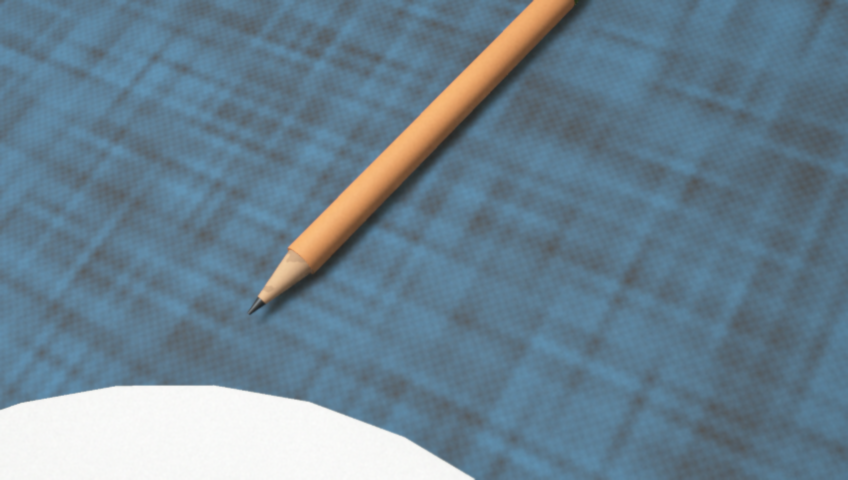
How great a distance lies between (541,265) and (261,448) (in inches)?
2.95

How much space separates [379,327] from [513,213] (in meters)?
0.042

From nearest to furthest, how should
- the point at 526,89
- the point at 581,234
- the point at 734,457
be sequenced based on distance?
the point at 734,457, the point at 581,234, the point at 526,89

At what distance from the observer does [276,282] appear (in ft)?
0.747

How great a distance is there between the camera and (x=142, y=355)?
0.231m

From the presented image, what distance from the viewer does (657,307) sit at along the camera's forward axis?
21.6 cm

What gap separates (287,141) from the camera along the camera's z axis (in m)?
0.257

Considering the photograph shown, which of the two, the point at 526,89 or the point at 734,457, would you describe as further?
the point at 526,89

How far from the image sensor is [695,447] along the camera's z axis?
19.9 centimetres

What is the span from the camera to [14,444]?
21.0cm

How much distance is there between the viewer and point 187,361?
0.228 metres

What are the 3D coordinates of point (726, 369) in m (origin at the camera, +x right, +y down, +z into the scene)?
(0.064, 0.027, 0.206)

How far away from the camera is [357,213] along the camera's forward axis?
23.3 cm

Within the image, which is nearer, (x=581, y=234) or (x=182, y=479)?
(x=182, y=479)

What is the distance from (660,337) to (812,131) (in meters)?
0.065

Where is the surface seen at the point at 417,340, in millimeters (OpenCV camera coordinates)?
(-1, 23, 221)

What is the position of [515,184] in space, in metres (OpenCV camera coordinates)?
(0.022, -0.013, 0.238)

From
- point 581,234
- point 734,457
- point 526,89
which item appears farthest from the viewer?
point 526,89

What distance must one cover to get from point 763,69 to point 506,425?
111 mm

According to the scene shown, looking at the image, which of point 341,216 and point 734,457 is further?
point 341,216

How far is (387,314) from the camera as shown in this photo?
0.226 m

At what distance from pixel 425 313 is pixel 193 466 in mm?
61

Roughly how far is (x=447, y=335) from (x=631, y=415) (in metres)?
0.044
